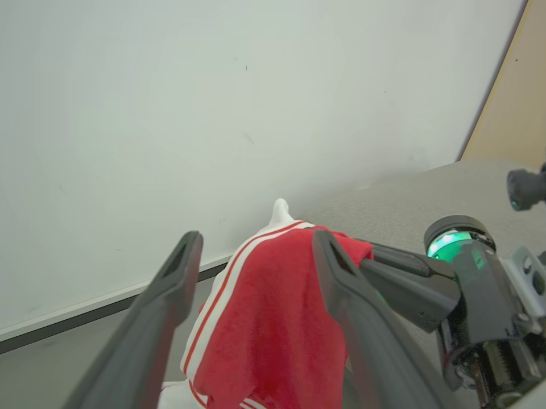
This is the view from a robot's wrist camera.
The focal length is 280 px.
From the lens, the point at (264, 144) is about 77.0 cm away.
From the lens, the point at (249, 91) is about 67.3 cm away.
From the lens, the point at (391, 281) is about 15.0 cm away.
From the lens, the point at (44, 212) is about 50.7 cm away.
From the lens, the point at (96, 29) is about 44.6 cm away.
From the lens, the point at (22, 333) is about 55.9 cm away.
